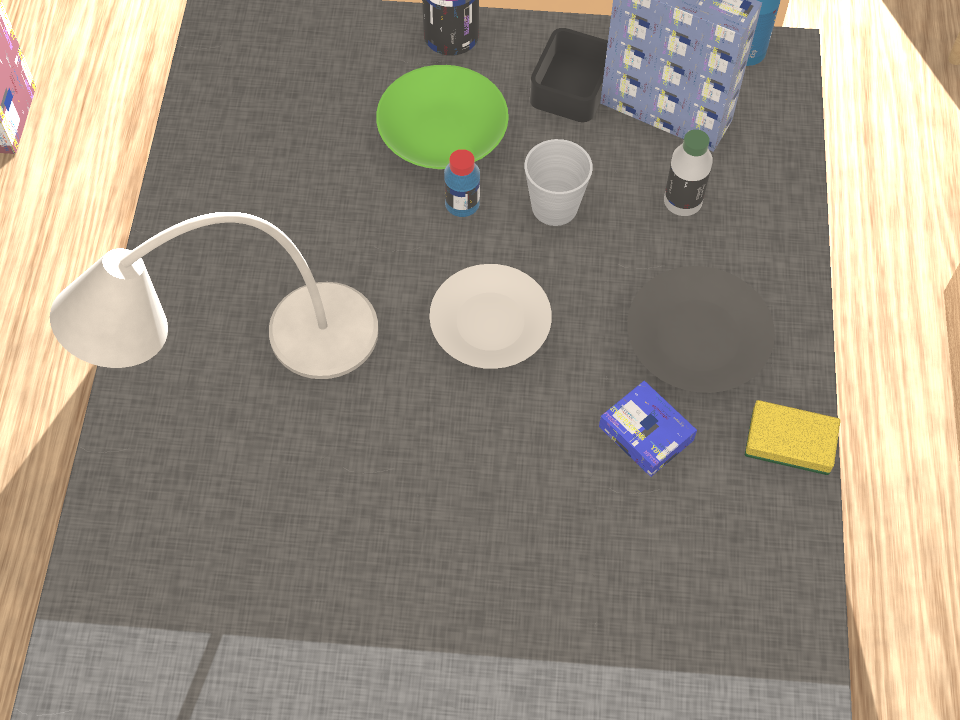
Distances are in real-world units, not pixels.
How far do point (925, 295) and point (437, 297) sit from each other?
1.140 m

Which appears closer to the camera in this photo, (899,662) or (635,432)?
(635,432)

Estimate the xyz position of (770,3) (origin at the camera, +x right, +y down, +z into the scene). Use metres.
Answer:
(0.367, -0.450, 1.780)

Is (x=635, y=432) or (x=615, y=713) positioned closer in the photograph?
(x=615, y=713)

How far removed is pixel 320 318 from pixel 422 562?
0.311 m

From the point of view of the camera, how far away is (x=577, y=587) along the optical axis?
1.520 m

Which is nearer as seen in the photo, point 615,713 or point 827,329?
point 615,713

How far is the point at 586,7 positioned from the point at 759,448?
98.9 cm

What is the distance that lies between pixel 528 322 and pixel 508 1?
818 millimetres

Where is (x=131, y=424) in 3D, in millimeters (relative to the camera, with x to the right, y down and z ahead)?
(-399, 74, 1612)

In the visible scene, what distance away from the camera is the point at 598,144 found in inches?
71.39

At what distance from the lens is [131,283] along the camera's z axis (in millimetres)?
1369

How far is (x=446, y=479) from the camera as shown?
158.1cm

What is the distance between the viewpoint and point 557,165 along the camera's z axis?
1.742 metres

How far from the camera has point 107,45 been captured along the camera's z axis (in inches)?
107.36

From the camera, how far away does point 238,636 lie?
1491 millimetres

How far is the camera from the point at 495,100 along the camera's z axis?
1816mm
